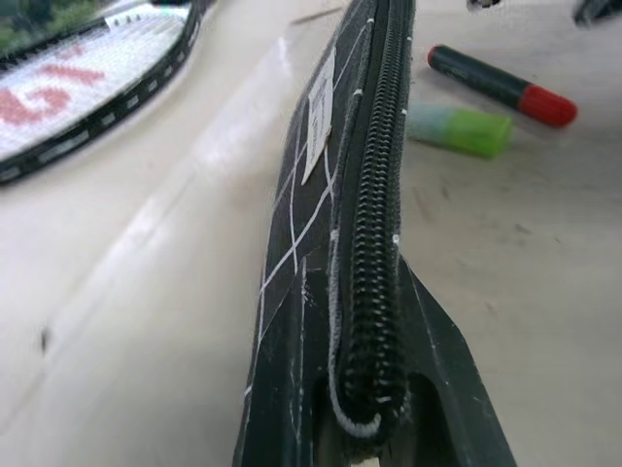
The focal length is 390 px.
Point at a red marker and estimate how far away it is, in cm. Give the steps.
Pixel: (512, 91)
Endpoints: (496, 99), (507, 73)
Size in the image = √((507 − 496)² + (99 − 73)²) = 28 px
Physical size ≈ 1.6 cm
Depth = focal length × physical size ÷ size in the image = 390 × 1.6 ÷ 28 = 22.3 cm
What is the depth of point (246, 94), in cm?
30.0
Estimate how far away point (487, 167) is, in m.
0.202
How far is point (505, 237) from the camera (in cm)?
17.2
